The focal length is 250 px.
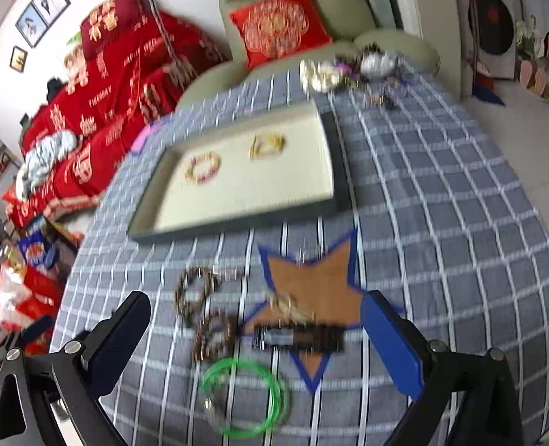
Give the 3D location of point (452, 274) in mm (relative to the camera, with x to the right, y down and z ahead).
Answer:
(163, 46, 182)

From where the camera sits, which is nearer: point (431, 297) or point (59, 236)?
point (431, 297)

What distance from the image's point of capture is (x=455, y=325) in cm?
15.6

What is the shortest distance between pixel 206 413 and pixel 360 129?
1.292 ft

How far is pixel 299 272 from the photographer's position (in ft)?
0.784

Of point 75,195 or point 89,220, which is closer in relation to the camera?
point 75,195

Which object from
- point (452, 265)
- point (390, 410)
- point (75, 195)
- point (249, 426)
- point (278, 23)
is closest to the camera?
point (390, 410)

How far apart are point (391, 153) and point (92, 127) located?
2132 millimetres

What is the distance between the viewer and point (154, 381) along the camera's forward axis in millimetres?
210

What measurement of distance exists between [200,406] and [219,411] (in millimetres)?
22

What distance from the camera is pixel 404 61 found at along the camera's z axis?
41.6cm

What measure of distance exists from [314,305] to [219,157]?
284mm

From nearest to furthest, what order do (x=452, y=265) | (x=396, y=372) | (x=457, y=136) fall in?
1. (x=396, y=372)
2. (x=452, y=265)
3. (x=457, y=136)

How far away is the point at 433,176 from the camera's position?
24.5 centimetres

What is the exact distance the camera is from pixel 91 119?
1.479 meters

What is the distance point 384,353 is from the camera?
0.265 ft

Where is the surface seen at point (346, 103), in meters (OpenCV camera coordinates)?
(0.124, -0.198, 0.373)

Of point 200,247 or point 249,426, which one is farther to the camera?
point 200,247

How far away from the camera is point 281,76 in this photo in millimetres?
526

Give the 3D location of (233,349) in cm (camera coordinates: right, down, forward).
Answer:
(-3.7, 12.0, 21.2)

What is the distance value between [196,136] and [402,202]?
35.5cm

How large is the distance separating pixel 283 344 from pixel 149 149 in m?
0.549

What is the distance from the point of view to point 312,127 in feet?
1.189
